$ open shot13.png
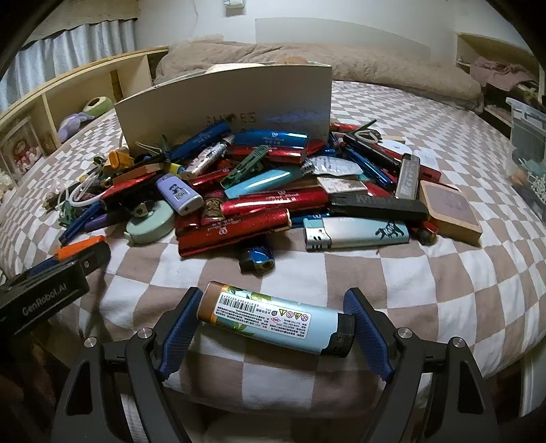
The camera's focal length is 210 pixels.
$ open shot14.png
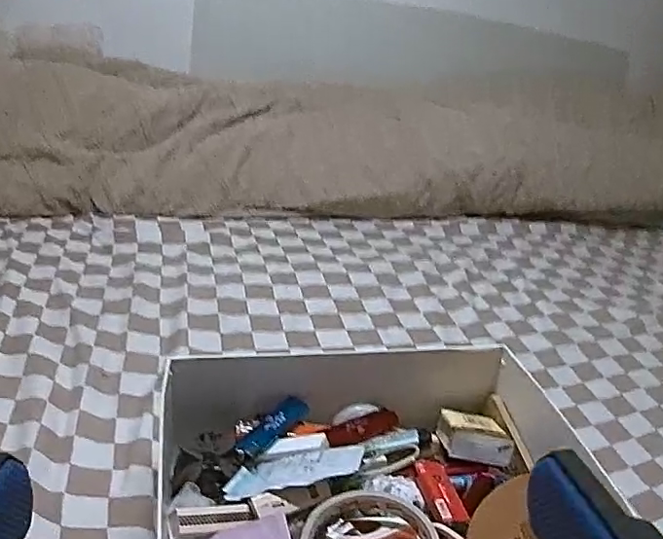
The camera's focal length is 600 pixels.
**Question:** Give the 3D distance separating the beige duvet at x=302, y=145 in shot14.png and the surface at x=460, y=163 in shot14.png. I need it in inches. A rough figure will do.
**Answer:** ~12 inches

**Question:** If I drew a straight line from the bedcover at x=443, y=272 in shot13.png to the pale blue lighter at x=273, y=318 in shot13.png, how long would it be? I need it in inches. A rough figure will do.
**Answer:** Approximately 5 inches.

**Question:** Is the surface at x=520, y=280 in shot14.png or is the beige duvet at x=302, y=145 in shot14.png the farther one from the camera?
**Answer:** The more distant is the beige duvet at x=302, y=145 in shot14.png.

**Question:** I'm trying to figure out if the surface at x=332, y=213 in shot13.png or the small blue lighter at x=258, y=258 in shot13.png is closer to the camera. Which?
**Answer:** The small blue lighter at x=258, y=258 in shot13.png is nearer.

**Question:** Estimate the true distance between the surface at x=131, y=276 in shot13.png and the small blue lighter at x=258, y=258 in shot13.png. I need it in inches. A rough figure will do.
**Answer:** Straight line: 4 inches.

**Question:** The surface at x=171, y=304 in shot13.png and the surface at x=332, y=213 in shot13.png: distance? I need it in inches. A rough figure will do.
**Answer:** 5 inches

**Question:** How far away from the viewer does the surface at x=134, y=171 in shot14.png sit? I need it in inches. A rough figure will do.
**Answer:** I'd estimate 40 inches.

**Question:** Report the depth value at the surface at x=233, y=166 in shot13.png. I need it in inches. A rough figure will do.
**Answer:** Roughly 8 inches from the viewpoint.

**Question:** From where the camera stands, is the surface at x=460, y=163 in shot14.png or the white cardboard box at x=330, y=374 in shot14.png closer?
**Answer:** the white cardboard box at x=330, y=374 in shot14.png

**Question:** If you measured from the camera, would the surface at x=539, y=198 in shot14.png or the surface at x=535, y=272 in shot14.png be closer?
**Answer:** The surface at x=535, y=272 in shot14.png is closest.

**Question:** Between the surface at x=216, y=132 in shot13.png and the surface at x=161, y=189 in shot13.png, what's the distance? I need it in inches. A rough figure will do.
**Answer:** Close to 4 inches.

